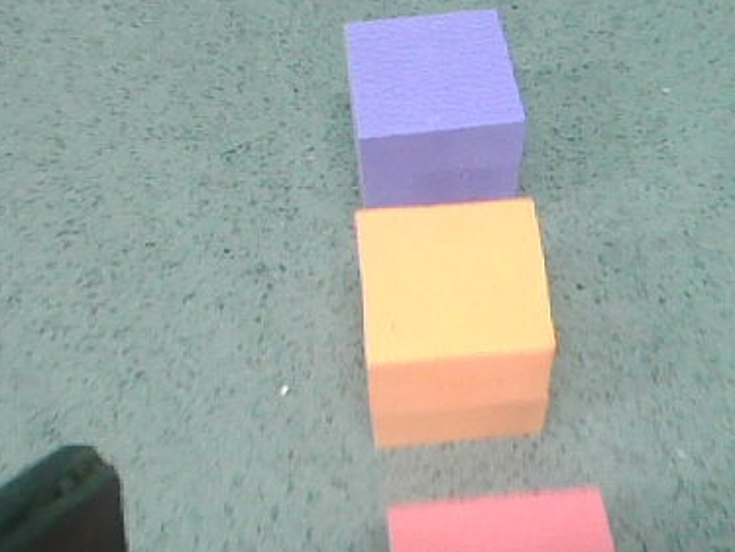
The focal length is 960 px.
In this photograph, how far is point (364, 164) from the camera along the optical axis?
0.347m

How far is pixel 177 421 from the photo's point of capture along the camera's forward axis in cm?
34.5

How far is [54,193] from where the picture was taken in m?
0.405

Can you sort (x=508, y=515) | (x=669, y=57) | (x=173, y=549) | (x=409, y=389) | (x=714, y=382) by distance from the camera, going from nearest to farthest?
(x=508, y=515) → (x=409, y=389) → (x=173, y=549) → (x=714, y=382) → (x=669, y=57)

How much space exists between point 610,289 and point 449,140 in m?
0.087

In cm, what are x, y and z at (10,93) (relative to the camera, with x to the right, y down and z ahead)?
(-15.6, -8.0, 43.8)

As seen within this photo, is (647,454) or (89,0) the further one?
(89,0)

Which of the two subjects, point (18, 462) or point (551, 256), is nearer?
point (18, 462)

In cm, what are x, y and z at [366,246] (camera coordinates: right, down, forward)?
(0.0, -0.9, 30.8)

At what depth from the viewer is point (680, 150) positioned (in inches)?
15.90

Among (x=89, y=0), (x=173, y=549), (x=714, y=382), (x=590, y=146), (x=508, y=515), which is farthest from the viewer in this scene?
(x=89, y=0)

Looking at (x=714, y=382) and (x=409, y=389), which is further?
(x=714, y=382)

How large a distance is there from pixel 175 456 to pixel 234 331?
5.3 centimetres

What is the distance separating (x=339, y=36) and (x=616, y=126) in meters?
0.135

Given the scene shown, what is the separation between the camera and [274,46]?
448 millimetres

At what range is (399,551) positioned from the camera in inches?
9.96

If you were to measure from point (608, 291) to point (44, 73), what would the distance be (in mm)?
267

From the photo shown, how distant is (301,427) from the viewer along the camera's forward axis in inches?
13.41

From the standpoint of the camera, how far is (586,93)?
42.3 cm

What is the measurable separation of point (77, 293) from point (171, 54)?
0.431 ft

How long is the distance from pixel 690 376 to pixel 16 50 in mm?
328

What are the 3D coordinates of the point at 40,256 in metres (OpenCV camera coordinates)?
(-0.127, -0.008, 0.388)

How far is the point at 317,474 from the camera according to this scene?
0.330 meters
